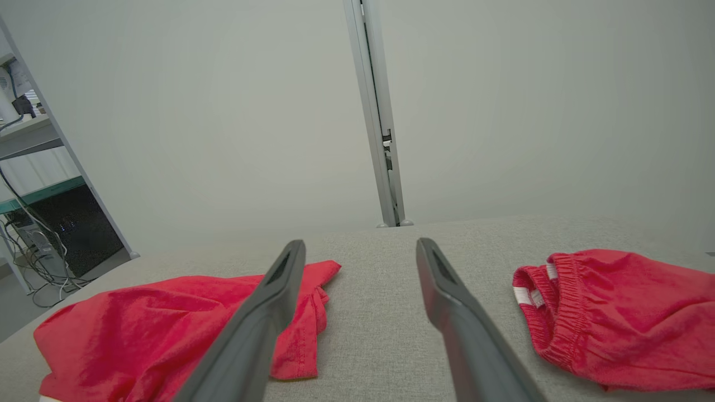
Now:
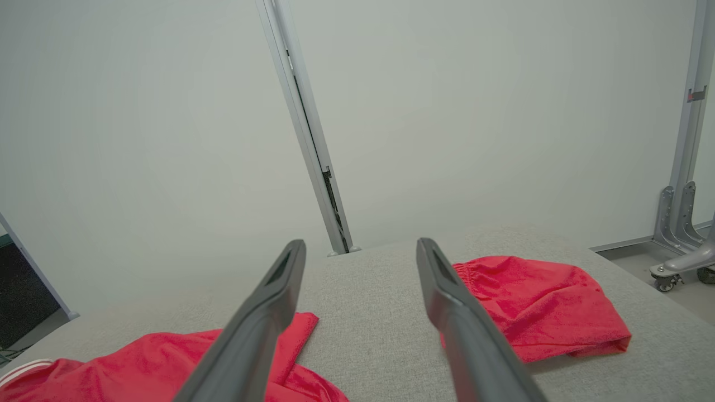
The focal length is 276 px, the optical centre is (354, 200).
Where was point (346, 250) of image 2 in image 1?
[397, 222]
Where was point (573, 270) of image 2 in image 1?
[713, 281]
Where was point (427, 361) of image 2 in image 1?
hidden
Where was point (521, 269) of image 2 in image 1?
[644, 271]
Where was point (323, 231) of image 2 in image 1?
[375, 200]
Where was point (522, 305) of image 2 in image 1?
[649, 317]
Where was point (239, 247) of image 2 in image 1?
[289, 206]
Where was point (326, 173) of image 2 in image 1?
[386, 137]
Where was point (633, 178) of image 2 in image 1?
out of view
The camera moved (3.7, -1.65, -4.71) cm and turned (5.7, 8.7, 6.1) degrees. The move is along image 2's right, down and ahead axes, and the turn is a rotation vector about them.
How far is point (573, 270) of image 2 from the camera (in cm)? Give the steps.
Same point in image 1: (713, 281)
Lens distortion: too large to triangulate
Depth: about 30.1 cm
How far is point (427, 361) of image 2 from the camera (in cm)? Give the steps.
Same point in image 1: hidden, so can't triangulate
Depth: about 26.0 cm
